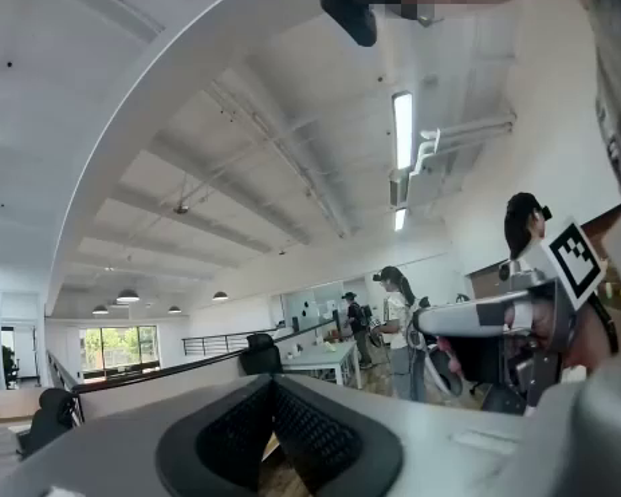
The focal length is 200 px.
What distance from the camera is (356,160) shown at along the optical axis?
344.7cm

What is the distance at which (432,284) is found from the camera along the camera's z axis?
5.484 m

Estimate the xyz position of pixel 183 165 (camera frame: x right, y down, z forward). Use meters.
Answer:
(-1.806, -1.292, 2.559)

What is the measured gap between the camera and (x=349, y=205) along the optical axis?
4.976 metres

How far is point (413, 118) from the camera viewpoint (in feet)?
6.369

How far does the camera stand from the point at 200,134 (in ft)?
7.834

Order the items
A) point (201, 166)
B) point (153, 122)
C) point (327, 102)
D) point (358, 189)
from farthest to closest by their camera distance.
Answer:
point (358, 189) > point (201, 166) > point (327, 102) > point (153, 122)

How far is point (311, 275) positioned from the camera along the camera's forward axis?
20.297 feet

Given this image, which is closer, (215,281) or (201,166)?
(201,166)

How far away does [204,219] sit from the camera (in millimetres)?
4456

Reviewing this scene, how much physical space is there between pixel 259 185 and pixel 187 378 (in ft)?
11.264

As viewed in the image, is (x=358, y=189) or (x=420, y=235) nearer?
(x=358, y=189)

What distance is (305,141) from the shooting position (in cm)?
273.2

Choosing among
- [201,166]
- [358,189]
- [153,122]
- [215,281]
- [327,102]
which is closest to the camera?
[153,122]

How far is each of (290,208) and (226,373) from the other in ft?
13.004

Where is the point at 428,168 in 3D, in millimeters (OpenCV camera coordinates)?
(1739, -1203, 2811)

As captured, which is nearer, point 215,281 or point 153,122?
point 153,122

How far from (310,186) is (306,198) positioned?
0.955m

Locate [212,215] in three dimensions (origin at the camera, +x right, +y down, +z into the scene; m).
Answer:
(-2.266, -0.846, 4.421)

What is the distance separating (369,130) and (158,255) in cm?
608.5

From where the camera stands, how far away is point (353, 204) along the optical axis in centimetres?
490.5

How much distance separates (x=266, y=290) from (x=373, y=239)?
369.9 cm

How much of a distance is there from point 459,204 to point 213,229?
620.8 centimetres
